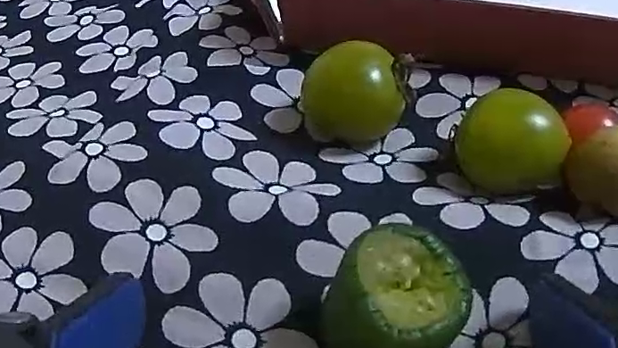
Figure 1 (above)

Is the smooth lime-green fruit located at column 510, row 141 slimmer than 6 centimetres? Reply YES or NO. YES.
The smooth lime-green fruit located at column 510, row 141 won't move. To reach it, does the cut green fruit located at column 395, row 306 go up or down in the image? Up.
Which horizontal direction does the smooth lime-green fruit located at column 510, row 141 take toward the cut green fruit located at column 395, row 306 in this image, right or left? Left.
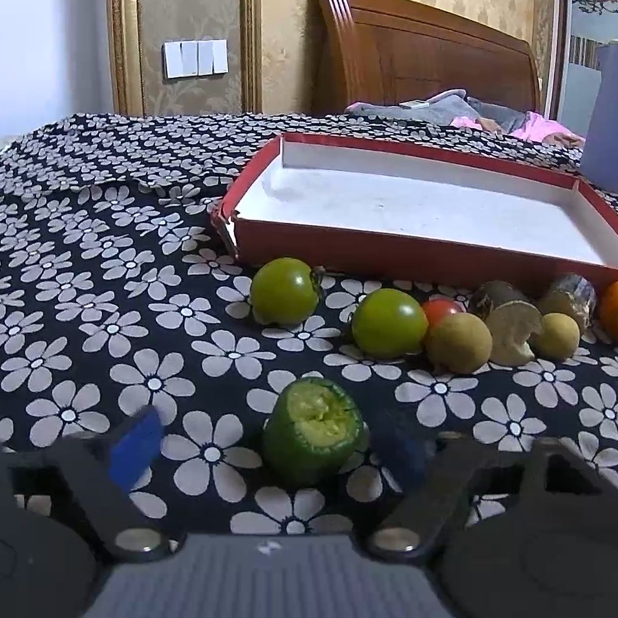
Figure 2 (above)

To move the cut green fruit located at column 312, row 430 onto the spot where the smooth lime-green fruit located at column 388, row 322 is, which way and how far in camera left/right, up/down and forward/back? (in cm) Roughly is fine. 4 centimetres right, 3 centimetres up, 6 centimetres forward.
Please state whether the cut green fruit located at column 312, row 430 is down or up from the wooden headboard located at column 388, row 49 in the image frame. Down.
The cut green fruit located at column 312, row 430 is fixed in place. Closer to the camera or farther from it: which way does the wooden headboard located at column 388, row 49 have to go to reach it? Closer.
